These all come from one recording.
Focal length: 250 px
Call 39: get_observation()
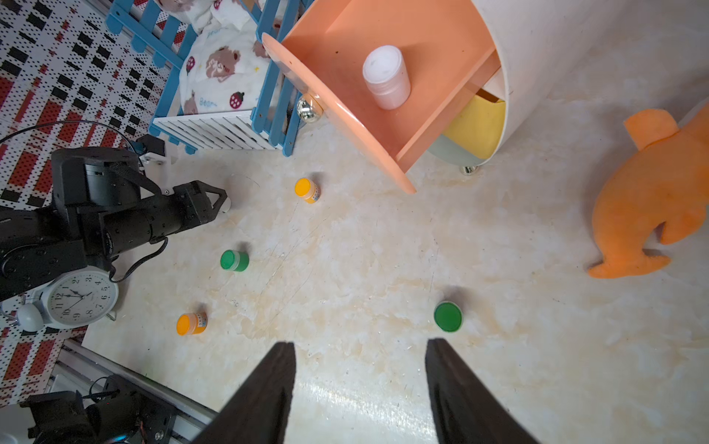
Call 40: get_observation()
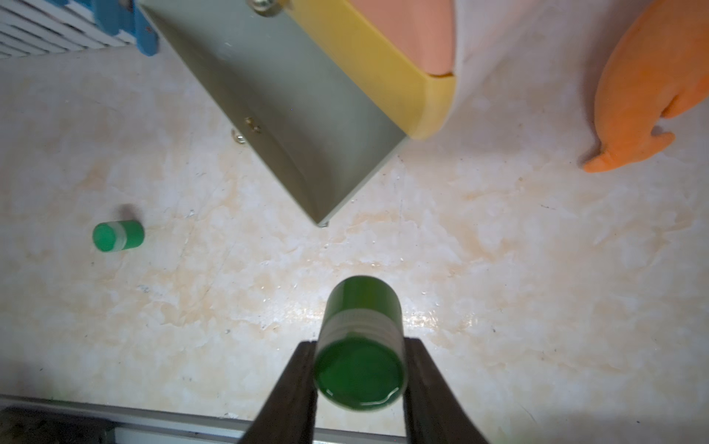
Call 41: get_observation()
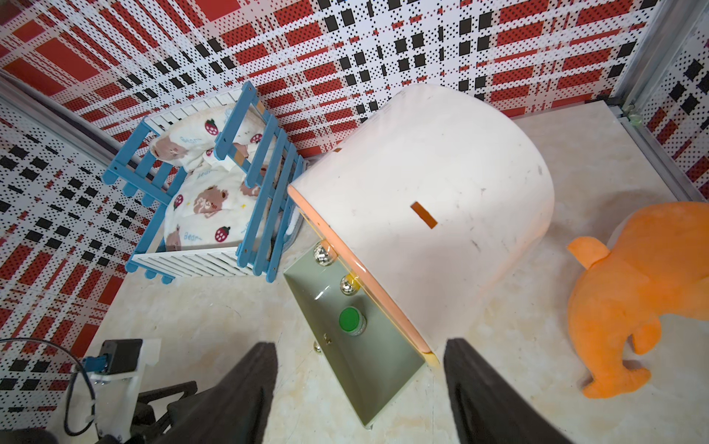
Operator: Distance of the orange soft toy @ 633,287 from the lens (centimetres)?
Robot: 26.2 cm
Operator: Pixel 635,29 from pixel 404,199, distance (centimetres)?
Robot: 53.6 cm
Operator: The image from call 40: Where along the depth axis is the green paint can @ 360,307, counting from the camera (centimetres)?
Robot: 8.7 cm
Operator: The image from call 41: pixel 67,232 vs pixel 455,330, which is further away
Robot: pixel 67,232
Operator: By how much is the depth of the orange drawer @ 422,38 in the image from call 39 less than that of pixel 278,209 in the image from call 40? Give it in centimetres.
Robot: 6.1 cm
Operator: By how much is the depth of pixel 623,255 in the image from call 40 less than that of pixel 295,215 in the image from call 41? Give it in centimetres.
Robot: 30.6 cm
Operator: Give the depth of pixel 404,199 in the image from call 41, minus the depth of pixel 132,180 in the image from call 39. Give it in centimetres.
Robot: -12.2 cm
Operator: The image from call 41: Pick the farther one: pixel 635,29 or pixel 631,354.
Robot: pixel 635,29
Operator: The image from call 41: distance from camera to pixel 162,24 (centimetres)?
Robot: 44.0 cm
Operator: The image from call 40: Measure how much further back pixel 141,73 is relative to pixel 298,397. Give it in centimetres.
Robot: 23.7 cm
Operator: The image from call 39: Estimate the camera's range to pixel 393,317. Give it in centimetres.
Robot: 34.4 cm
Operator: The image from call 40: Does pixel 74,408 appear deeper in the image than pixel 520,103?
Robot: yes
